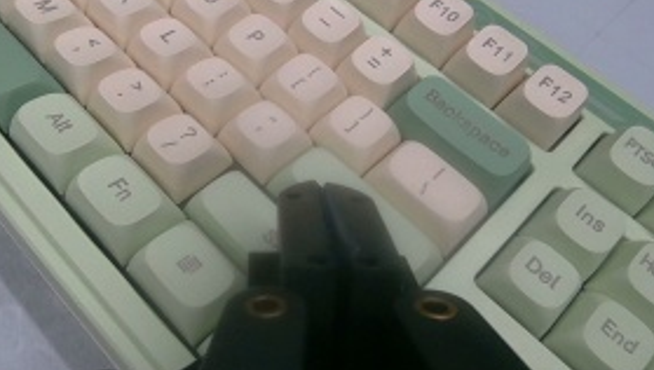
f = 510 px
| range to pixel (310, 225) (millimeters) | 88 |
| the Backspace key located at (460, 132) depth from viewpoint (millimeters) | 132 |
| distance pixel (43, 343) to the Backspace key located at (460, 132) (millimeters) | 114 |
| camera depth of pixel (50, 17) (millimeters) | 129 |
| depth of pixel (167, 228) (millimeters) | 108 |
| pixel (167, 228) ↔ pixel (146, 136) distance (millimeters) | 23 |
| pixel (455, 108) distance from viewpoint (millimeters) | 135 |
| pixel (43, 343) distance from viewpoint (millimeters) | 112 |
